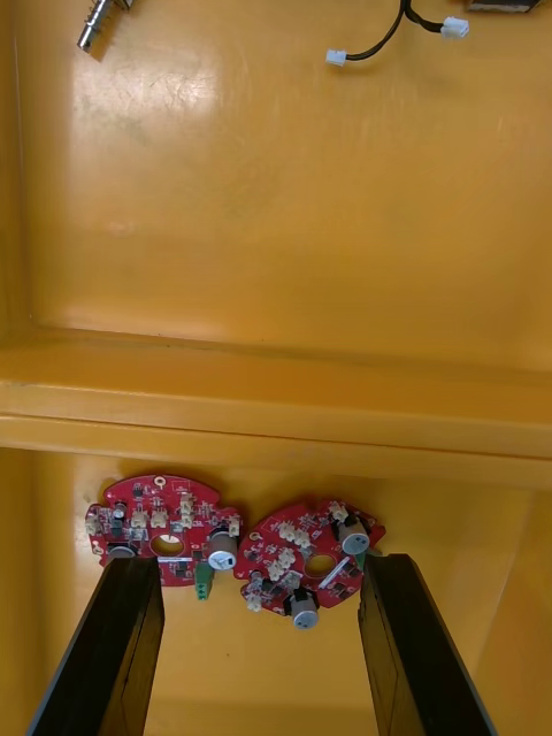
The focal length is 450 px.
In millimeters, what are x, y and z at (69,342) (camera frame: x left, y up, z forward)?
(97, 7, 223)

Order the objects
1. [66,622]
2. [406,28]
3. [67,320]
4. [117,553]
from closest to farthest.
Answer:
[406,28]
[67,320]
[117,553]
[66,622]

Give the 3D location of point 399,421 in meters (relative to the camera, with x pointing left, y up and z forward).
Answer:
(-0.056, -0.027, 0.187)

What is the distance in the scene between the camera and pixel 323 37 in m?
0.200

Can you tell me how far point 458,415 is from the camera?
0.188 metres

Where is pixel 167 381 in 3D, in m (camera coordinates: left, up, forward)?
(0.042, -0.010, 0.193)

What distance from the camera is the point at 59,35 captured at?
0.198 meters

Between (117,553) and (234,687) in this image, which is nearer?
(117,553)

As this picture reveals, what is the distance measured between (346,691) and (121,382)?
28.9 centimetres

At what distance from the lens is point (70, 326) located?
238 millimetres

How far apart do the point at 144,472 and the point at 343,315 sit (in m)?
0.142

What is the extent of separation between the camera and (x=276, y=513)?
0.843ft

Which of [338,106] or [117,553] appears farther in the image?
[117,553]

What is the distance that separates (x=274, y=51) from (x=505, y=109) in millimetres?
111

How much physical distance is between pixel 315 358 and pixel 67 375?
0.121m

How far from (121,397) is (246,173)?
12.1cm

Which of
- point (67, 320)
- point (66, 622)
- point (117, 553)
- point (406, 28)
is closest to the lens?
point (406, 28)

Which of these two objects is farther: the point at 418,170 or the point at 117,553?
the point at 117,553

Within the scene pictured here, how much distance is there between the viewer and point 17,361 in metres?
0.195

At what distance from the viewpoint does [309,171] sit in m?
0.217

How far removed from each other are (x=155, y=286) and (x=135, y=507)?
0.406ft

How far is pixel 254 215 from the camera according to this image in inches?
8.76

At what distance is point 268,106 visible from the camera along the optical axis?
208mm
